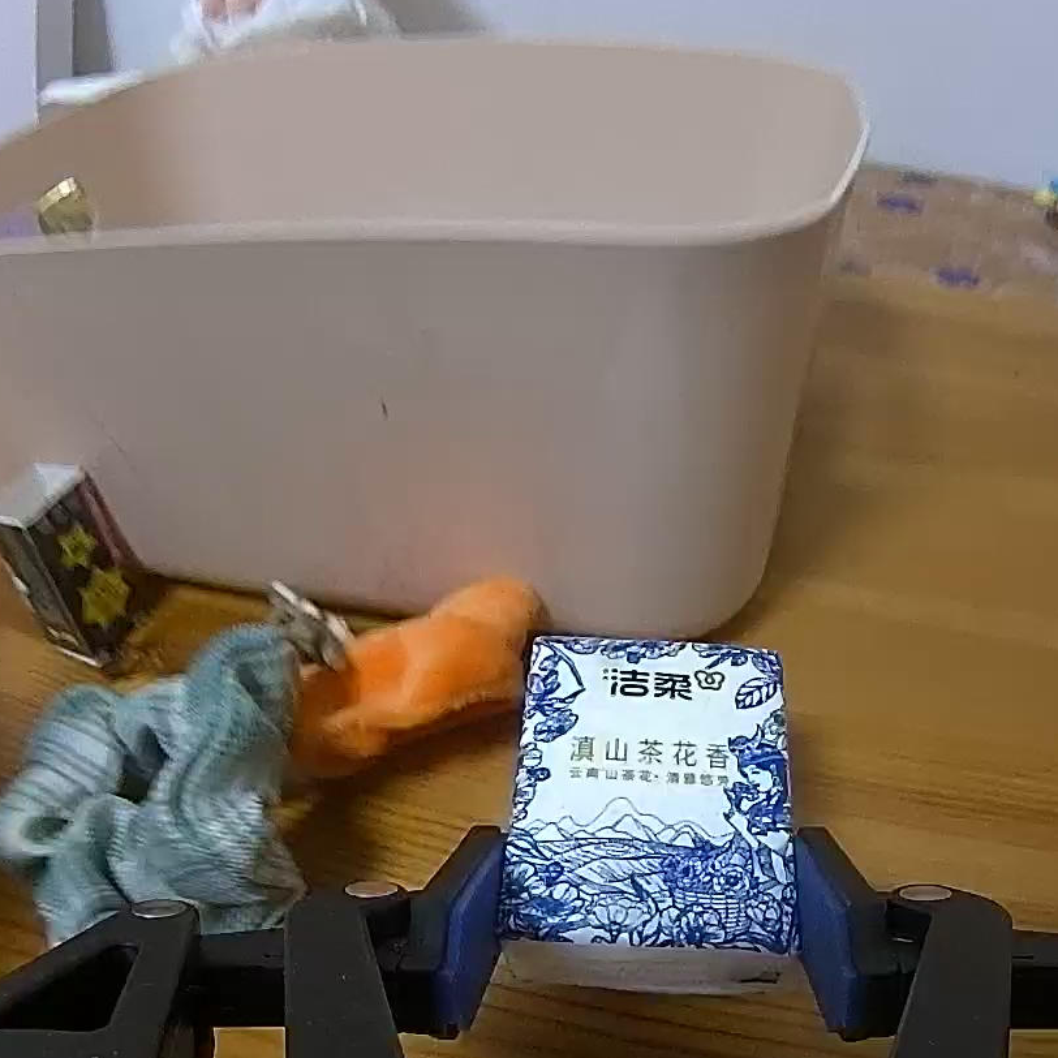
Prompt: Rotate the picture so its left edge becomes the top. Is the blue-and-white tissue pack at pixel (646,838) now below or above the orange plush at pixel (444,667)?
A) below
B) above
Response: A

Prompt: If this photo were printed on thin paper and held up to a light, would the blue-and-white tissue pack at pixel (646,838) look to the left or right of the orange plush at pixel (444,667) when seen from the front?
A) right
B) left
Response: A

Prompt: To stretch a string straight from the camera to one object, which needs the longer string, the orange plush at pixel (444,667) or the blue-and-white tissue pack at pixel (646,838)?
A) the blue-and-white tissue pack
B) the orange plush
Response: B

